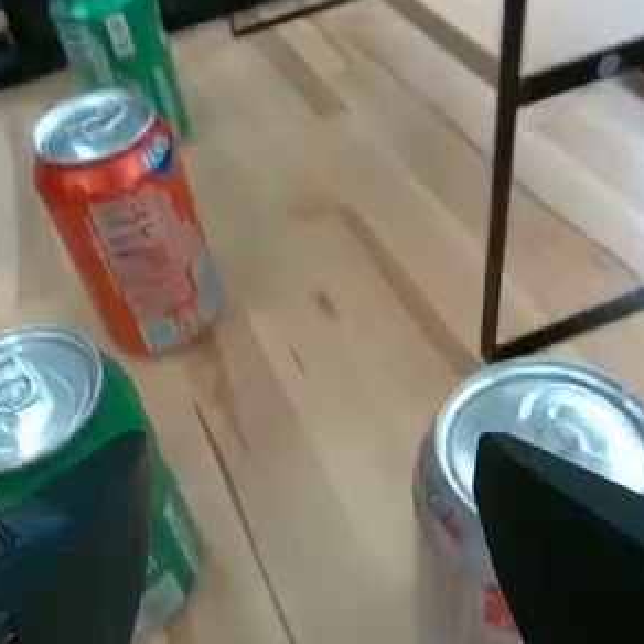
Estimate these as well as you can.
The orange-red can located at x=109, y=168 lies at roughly 29.2 cm from the camera.
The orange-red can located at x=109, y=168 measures 6.1 cm across.
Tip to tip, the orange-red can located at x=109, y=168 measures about 12.4 cm.
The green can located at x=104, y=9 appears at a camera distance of 41.4 cm.
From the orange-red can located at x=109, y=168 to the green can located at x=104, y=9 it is 17.6 cm.
